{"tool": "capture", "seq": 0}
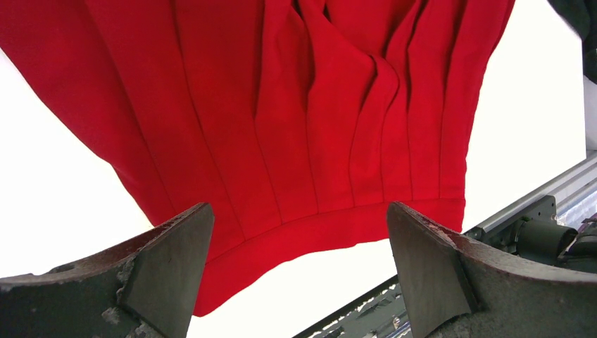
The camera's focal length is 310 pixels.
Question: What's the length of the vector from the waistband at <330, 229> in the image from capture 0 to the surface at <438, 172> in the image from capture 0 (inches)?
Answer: Approximately 6.0 inches.

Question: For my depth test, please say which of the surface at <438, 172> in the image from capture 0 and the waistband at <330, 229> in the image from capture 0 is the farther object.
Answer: It's the surface at <438, 172> in the image from capture 0.

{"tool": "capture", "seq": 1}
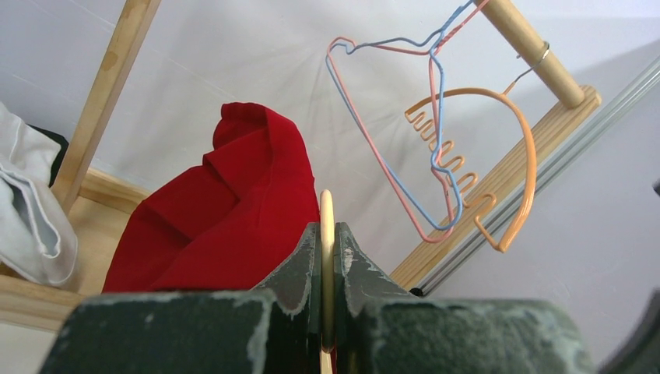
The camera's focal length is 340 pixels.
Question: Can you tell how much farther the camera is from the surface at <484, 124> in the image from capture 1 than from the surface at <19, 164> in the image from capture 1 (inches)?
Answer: Roughly 10.6 inches farther from the camera.

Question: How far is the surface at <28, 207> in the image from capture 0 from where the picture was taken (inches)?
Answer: Roughly 8.0 inches from the viewpoint.

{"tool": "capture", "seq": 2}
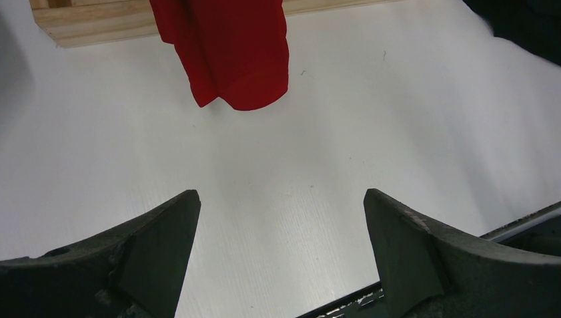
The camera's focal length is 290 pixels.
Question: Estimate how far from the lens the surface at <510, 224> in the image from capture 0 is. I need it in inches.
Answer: The depth is 17.7 inches.

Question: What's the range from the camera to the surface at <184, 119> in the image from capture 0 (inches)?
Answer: About 8.5 inches from the camera.

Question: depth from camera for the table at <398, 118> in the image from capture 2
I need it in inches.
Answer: Somewhere near 16.9 inches.

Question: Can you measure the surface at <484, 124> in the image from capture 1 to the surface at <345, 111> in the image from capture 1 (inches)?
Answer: Roughly 12.2 inches in a straight line.

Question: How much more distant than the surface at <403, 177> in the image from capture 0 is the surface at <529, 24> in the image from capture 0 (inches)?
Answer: Something like 4.0 inches.

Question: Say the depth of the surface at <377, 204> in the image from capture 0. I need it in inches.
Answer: 12.7 inches, roughly.

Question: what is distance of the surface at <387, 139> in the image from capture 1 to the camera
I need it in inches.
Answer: I'd say 27.9 inches.

